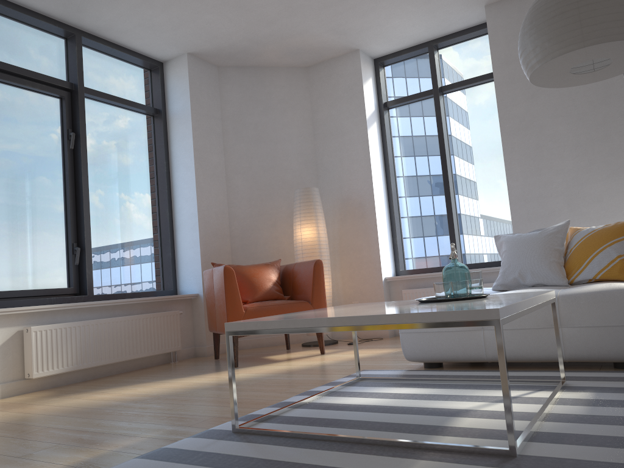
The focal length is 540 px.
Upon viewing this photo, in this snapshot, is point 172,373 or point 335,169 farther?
point 335,169

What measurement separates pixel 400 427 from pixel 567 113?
142 inches

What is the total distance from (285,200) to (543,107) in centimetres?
265

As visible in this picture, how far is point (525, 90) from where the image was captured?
4764mm

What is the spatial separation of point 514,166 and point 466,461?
3.70 meters

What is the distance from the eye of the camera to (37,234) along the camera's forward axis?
433 centimetres

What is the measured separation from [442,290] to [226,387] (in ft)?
5.23

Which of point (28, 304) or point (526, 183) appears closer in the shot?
point (28, 304)

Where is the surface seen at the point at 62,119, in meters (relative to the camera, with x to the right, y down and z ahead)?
(-2.15, -0.99, 4.65)

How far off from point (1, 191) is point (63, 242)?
62 centimetres

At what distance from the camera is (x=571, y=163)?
4546mm

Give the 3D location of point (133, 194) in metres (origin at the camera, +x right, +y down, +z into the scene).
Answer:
(-1.72, -0.38, 5.19)

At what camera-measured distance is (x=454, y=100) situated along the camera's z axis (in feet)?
18.3

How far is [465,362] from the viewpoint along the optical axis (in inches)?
125

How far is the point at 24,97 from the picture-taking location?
438cm

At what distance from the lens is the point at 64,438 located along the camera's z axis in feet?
7.72

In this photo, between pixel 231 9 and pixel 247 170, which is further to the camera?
pixel 247 170

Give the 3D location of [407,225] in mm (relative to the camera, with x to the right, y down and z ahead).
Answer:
(1030, -88, 5800)

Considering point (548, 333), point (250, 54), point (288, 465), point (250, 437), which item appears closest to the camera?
point (288, 465)

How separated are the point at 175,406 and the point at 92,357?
1.60 metres

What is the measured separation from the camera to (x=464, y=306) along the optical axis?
1850mm

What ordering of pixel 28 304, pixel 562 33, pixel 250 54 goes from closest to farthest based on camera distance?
pixel 562 33 < pixel 28 304 < pixel 250 54

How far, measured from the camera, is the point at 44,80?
14.7ft
